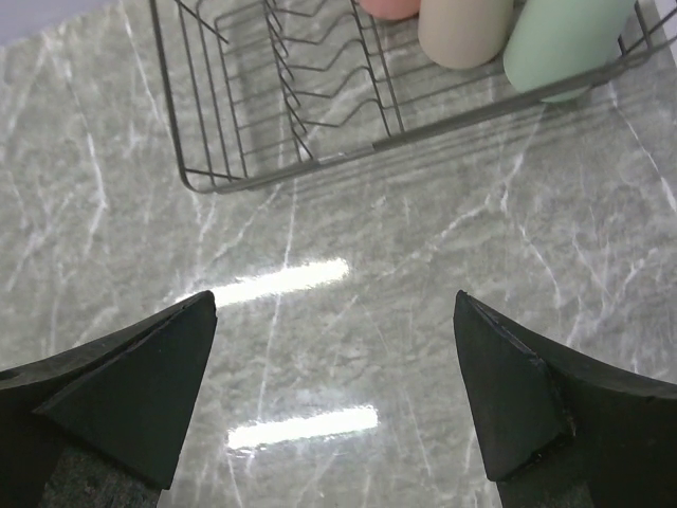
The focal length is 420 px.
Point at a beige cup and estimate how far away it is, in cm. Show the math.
Location: (461, 32)
Edges: (419, 34), (507, 34)
Size in the image = 507 − 419 = 88 px
Physical size ≈ 8.0 cm
Distance = focal length × physical size ÷ size in the image = 420 × 8.0 ÷ 88 = 38.2 cm
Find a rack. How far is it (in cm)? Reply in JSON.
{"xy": [286, 89], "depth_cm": 46.7}
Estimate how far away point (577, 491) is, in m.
0.072
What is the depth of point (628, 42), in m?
0.394
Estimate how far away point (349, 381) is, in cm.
42.5
